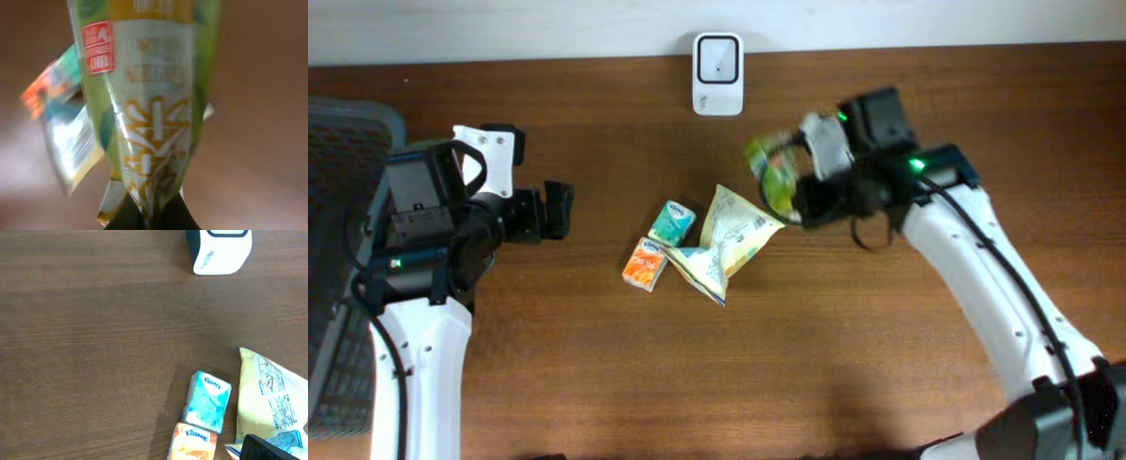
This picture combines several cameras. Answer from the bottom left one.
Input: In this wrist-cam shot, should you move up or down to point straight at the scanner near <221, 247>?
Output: Up.
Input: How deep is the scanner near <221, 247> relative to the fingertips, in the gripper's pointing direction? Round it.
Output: Around 37cm.
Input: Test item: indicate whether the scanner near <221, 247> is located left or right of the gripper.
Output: Right.
